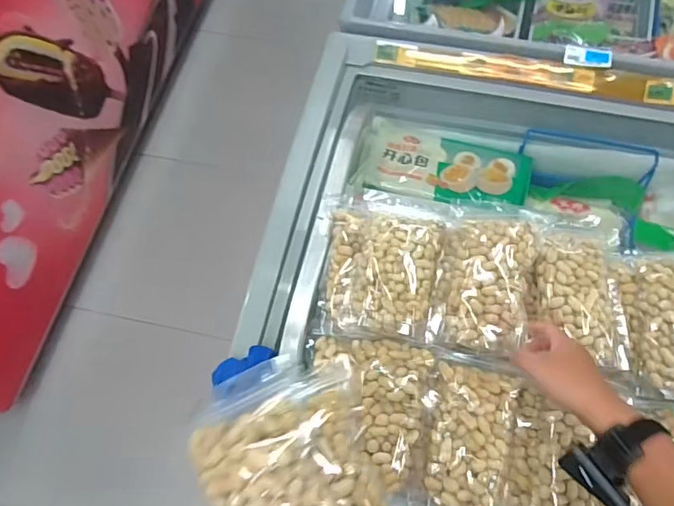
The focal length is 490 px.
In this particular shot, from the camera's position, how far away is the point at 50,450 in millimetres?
1634

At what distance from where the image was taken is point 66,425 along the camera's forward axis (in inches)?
64.88

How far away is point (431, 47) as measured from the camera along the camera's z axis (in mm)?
909

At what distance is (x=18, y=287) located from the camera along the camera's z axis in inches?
56.54

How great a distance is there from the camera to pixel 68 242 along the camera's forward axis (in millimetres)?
1574

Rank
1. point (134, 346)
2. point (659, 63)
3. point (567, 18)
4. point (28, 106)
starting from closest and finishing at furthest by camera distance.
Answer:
1. point (659, 63)
2. point (567, 18)
3. point (28, 106)
4. point (134, 346)

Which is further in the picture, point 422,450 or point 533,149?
point 533,149

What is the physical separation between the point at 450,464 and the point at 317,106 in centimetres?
63.0

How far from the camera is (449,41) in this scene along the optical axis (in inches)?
35.31

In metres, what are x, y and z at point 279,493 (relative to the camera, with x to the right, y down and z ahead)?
(-0.044, 0.192, 0.396)

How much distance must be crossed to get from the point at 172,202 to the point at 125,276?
0.993ft

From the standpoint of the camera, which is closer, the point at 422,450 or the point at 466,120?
the point at 422,450

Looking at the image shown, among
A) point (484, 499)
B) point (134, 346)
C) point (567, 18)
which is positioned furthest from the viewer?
point (134, 346)

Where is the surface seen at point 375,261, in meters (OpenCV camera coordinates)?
(0.058, 0.013, 0.702)

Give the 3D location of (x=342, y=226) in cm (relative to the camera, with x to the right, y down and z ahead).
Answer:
(1.2, -4.0, 77.1)

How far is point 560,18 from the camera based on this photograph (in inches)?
44.13

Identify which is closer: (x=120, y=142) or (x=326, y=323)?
(x=326, y=323)

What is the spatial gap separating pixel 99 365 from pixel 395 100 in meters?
1.356

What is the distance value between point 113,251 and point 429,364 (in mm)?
1365

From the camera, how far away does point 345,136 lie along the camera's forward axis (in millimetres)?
852

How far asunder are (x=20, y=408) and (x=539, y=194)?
62.39 inches

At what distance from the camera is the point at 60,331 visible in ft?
5.324

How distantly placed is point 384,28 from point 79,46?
98.9 cm
